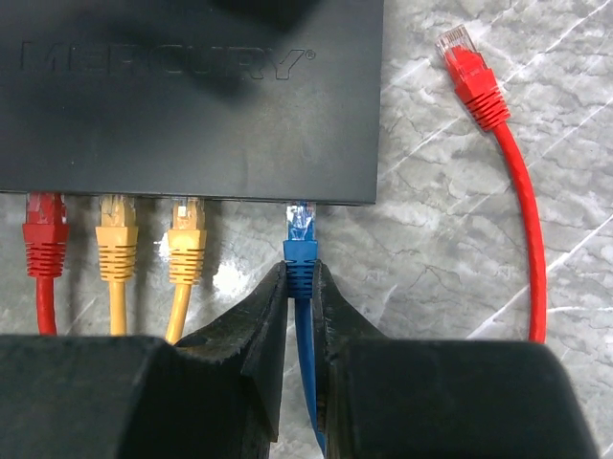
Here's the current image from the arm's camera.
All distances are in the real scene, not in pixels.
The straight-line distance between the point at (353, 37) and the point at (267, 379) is 4.7 in.
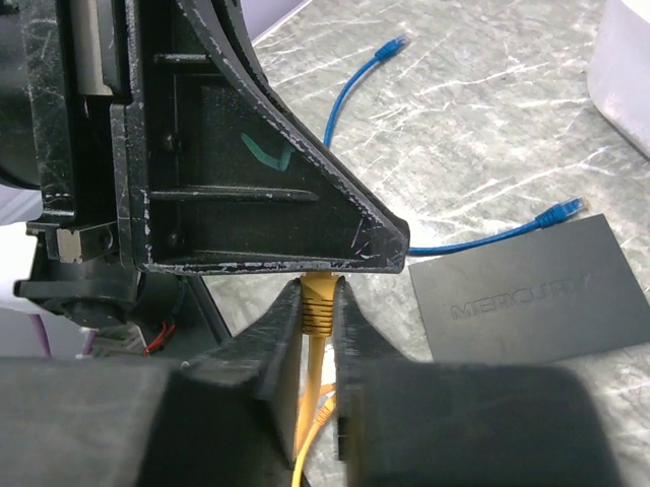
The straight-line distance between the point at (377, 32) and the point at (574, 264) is 13.6 in.
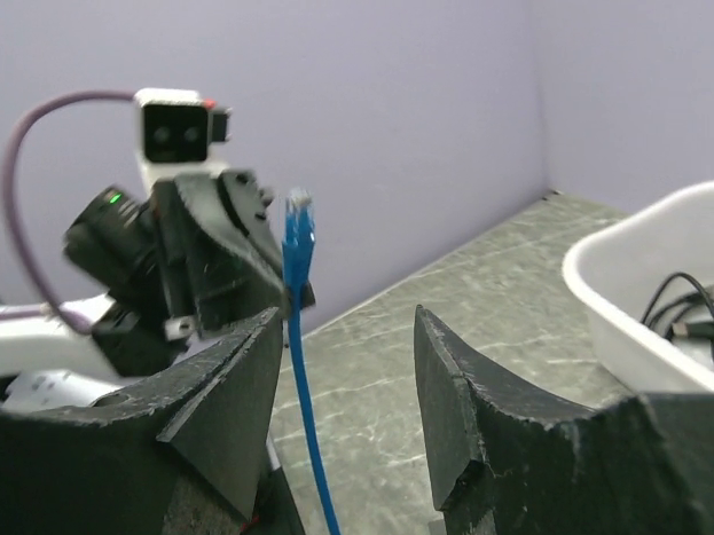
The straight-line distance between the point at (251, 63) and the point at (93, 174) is 10.7 in.
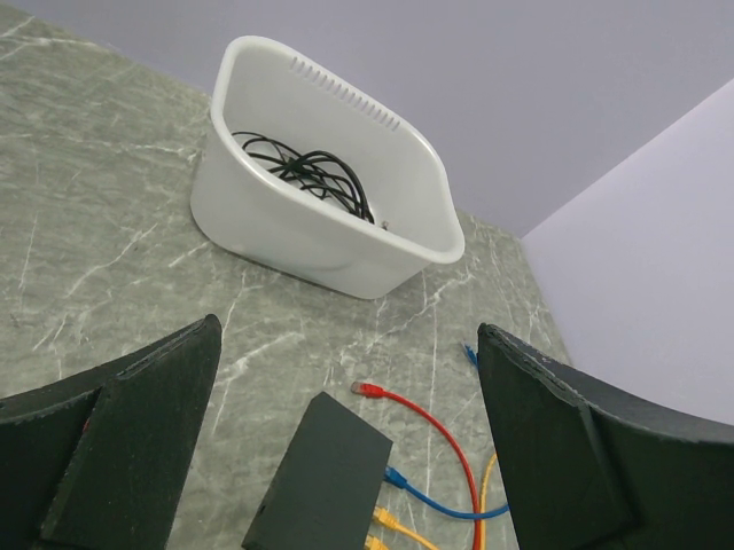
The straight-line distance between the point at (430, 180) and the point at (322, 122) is 7.2 in.
